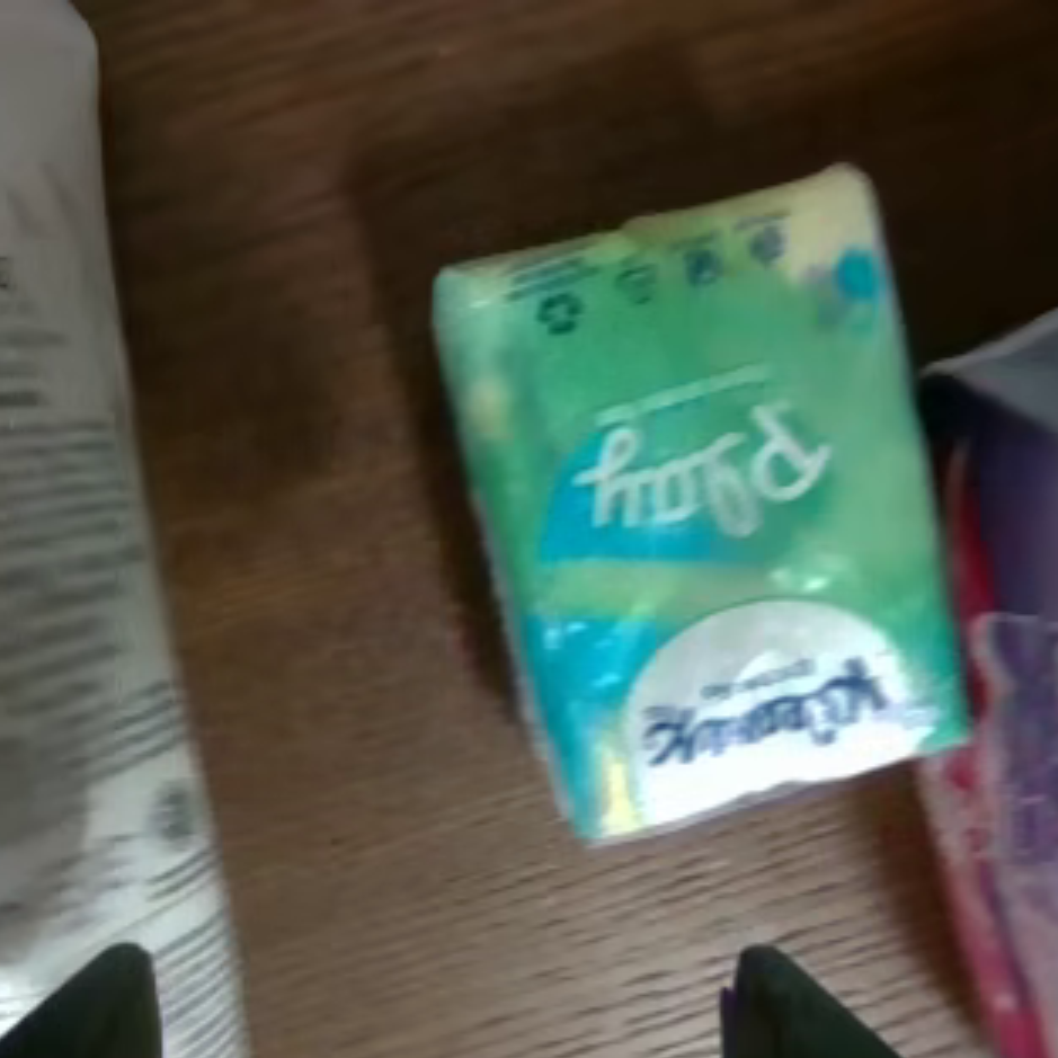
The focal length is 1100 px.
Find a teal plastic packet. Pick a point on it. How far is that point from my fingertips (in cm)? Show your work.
Where the fingertips would meet: pixel (427, 1007), depth ≈ 9.5 cm
Teal plastic packet: pixel (677, 349), depth ≈ 12.7 cm
Ahead = object depth - fingertip depth = 12.7 - 9.5 = 3.2 cm
Right of the fingertips ≈ 2.9 cm
Down from the fingertips ≈ -6.4 cm
Straight-line distance = √(ahead² + right² + down²) = √(3.2² + 2.9² + (-6.4)²) = 7.7 cm
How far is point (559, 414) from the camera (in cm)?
12.8
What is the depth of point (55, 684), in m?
0.119
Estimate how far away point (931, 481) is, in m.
0.130
